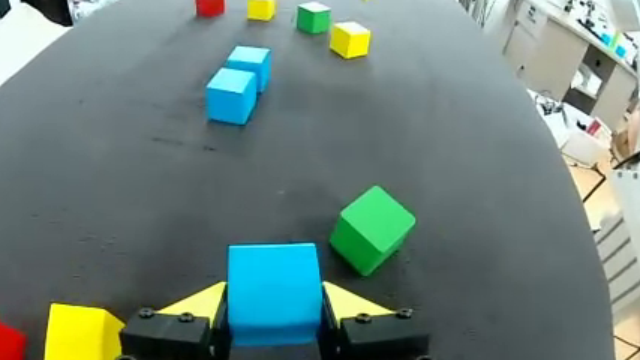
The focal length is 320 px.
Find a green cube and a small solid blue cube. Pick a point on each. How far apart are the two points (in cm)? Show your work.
Green cube: at (373, 227), depth ≈ 14.5 cm
Small solid blue cube: at (275, 284), depth ≈ 9.7 cm
Gap in the image plane ≈ 4.9 cm
Depth gap = 14.5 − 9.7 = 4.8 cm
Straight-line distance = √(gap in the image plane² + depth gap²) = √(4.9² + 4.8²) = 6.9 cm
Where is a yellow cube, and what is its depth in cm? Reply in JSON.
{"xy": [81, 333], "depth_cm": 10.2}
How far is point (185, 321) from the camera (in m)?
0.077
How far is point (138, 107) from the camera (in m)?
0.251
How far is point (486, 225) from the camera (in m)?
0.180
